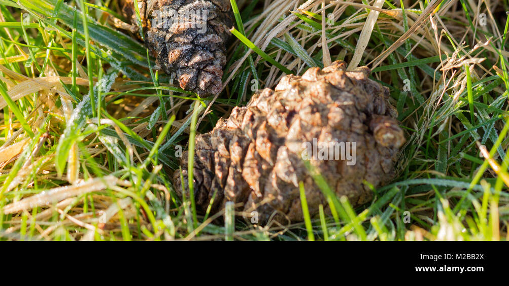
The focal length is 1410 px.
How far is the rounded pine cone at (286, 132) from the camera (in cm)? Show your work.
Edges: (193, 187), (400, 126)
Physical span ≈ 7.0 cm
Span in the image = √((400 − 193)² + (187 − 126)²) = 216 px
Distance from the camera = focal length × physical span ÷ span in the image = 1410 × 7.0 ÷ 216 = 45.7 cm
